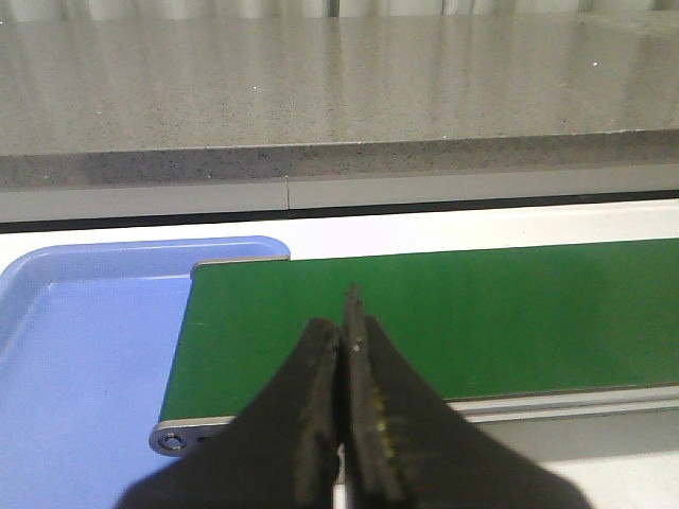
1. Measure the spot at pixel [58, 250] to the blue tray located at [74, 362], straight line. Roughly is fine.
It's about 13 centimeters.
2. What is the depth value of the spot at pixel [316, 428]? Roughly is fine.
Around 7 centimeters.
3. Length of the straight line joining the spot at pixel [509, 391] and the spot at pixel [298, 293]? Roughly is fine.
17 centimeters or so.
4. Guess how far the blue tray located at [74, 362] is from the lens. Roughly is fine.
It's about 43 centimeters away.
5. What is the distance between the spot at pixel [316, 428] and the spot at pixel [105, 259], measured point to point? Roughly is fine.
Around 49 centimeters.
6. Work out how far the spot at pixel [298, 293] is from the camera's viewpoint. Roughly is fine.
40 centimeters, roughly.
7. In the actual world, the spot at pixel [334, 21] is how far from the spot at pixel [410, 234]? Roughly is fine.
Somewhere around 64 centimeters.
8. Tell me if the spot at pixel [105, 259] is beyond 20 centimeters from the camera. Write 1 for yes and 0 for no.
1
